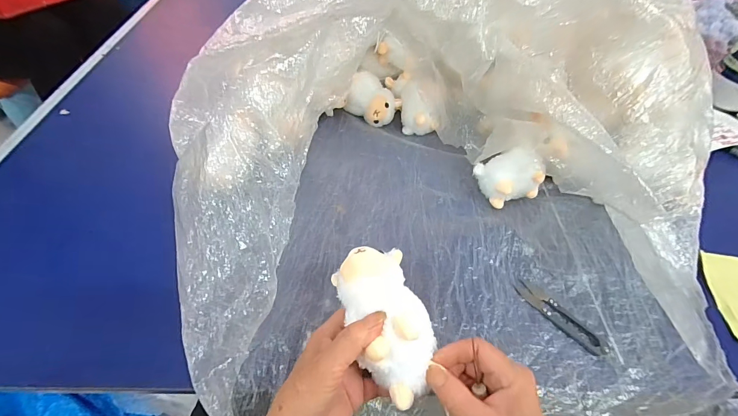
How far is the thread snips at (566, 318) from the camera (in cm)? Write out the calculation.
Endpoints: (517, 282), (604, 355)
True span ≈ 12.3 cm
Apparent span = √((604 − 517)² + (355 − 282)²) = 114 px
Focal length ≈ 340 px
Depth = focal length × true span ÷ apparent span = 340 × 12.3 ÷ 114 = 36.7 cm
